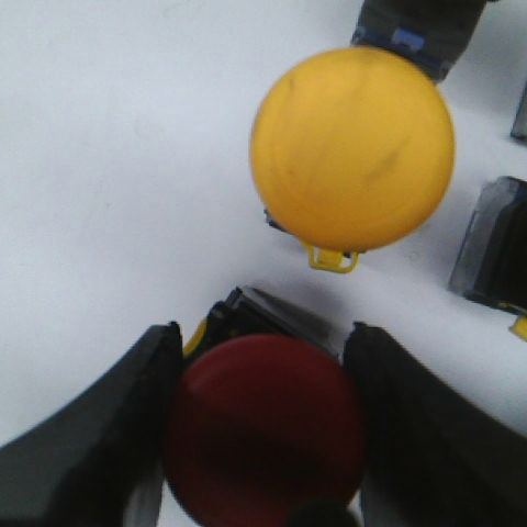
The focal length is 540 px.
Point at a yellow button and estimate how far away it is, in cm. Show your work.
Position in the image: (352, 134)
Edges: (254, 181), (449, 117)
Apparent size = √((449 − 254)² + (181 − 117)²) = 205 px
Actual size ≈ 3.8 cm
Distance = focal length × actual size ÷ apparent size = 540 × 3.8 ÷ 205 = 10.0 cm
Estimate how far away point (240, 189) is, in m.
0.17
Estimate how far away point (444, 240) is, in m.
0.17
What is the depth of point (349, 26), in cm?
17.4
